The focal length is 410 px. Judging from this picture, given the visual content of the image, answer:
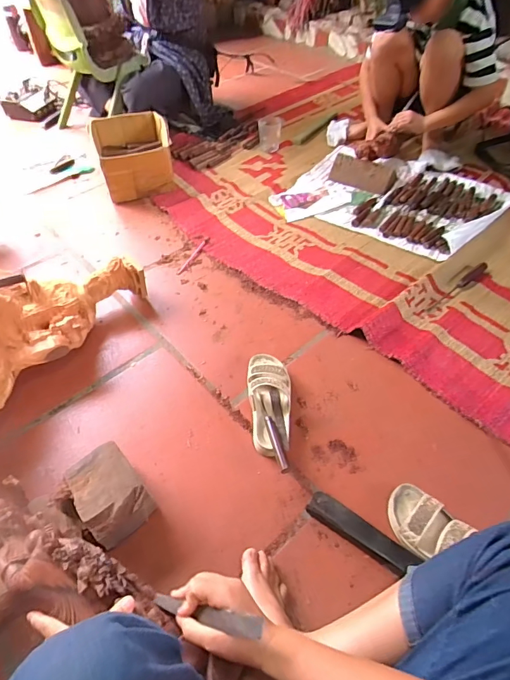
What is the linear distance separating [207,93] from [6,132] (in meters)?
0.851

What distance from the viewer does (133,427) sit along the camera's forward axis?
847 mm

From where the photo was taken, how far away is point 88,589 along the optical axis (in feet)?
1.625

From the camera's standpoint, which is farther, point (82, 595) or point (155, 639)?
point (82, 595)

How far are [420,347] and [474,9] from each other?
40.66 inches

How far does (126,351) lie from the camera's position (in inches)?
38.93

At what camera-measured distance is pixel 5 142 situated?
1.636 m

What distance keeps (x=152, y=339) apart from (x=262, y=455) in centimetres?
41.3

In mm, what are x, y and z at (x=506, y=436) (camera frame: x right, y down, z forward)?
(483, 185, 786)

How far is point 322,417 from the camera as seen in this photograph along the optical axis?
84.4 centimetres

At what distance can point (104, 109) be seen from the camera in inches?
67.09

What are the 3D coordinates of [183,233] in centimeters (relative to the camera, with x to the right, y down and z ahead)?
(-22.0, -32.5, 125.5)

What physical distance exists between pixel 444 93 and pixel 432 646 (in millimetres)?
1442

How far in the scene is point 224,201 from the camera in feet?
4.424

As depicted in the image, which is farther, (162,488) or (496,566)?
(162,488)

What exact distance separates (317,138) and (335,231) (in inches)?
23.32

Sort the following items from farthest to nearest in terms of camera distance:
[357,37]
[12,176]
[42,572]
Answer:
[357,37] > [12,176] > [42,572]

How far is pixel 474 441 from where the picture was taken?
0.761 meters

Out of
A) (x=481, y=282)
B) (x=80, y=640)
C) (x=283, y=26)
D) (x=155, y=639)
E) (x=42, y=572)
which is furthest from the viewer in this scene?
(x=283, y=26)

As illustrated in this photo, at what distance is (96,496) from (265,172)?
1208mm

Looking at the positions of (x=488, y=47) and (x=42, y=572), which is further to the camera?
(x=488, y=47)

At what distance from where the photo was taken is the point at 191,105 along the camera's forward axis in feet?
5.300

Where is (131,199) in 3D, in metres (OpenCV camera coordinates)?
(-0.411, -0.468, 1.366)
